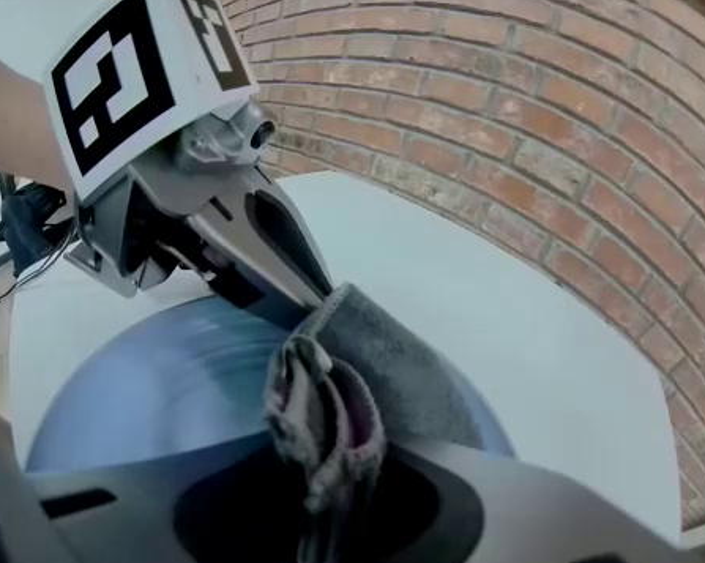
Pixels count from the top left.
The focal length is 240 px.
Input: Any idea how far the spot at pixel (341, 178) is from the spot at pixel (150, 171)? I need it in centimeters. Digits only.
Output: 47.6
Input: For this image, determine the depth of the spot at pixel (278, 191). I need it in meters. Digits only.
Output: 0.158
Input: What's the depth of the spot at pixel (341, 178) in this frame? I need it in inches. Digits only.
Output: 19.7
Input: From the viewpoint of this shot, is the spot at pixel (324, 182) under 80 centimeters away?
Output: Yep
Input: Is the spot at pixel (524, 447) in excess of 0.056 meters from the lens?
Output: Yep
